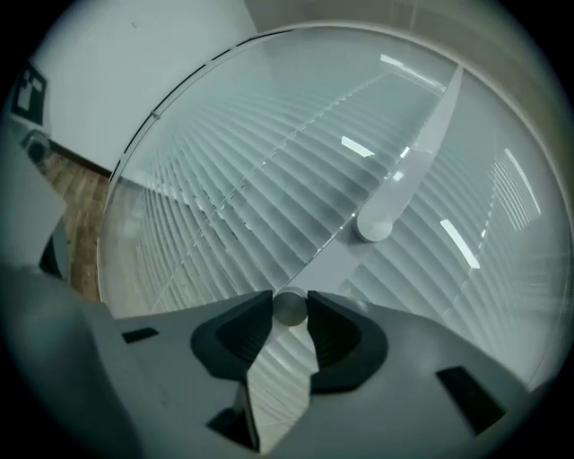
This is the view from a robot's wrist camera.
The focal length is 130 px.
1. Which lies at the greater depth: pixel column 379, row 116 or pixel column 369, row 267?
Pixel column 379, row 116.
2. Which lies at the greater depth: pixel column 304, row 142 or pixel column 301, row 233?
Pixel column 304, row 142.
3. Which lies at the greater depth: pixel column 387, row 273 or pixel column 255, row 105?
Pixel column 255, row 105.
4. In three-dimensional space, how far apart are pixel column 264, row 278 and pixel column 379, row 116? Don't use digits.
Three hundred four millimetres.
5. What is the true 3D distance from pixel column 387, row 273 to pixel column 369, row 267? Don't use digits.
Twenty-one millimetres.
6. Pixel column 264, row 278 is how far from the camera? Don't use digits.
One hundred fifty-eight millimetres.
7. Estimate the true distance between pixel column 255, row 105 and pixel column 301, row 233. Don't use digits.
Three hundred nine millimetres.
